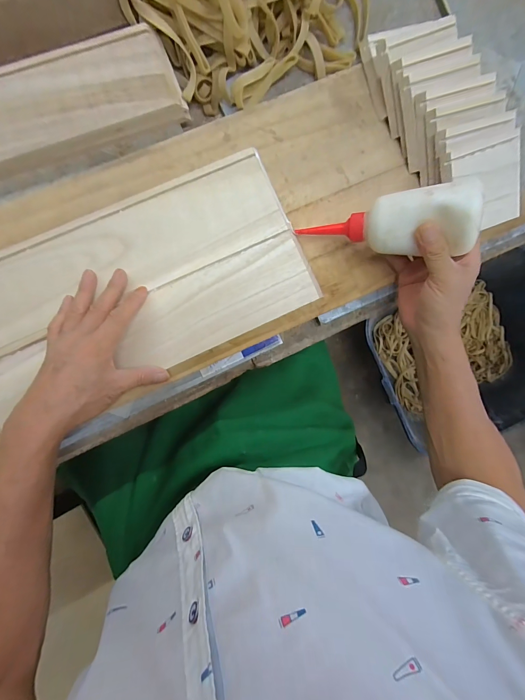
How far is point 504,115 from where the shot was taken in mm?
342

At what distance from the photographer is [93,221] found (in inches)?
13.35

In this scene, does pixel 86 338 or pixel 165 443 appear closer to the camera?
pixel 86 338

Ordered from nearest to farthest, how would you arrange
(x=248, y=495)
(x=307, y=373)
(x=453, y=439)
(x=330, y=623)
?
(x=330, y=623)
(x=248, y=495)
(x=453, y=439)
(x=307, y=373)

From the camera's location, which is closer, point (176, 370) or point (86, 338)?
point (86, 338)

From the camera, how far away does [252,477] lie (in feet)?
0.939

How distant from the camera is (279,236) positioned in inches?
13.79

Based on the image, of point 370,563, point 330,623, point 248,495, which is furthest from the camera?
point 248,495

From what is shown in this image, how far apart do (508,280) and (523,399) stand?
0.399m

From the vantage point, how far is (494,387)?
109.8 cm

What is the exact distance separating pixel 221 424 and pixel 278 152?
34.5 cm

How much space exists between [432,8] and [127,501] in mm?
746

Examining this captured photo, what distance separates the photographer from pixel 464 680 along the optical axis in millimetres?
157

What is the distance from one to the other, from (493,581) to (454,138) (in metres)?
0.408

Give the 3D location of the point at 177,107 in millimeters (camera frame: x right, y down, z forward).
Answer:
(-95, -271, 343)

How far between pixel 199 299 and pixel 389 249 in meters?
0.206

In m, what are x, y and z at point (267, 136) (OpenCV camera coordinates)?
(0.005, -0.253, 0.363)

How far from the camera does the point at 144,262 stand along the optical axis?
34.2 centimetres

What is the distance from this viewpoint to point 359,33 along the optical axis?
14.79 inches

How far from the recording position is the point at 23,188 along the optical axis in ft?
1.153

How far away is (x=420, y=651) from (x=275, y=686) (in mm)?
81

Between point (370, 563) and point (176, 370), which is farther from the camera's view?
point (176, 370)

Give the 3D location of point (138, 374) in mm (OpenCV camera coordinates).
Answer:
(-128, 25, 316)
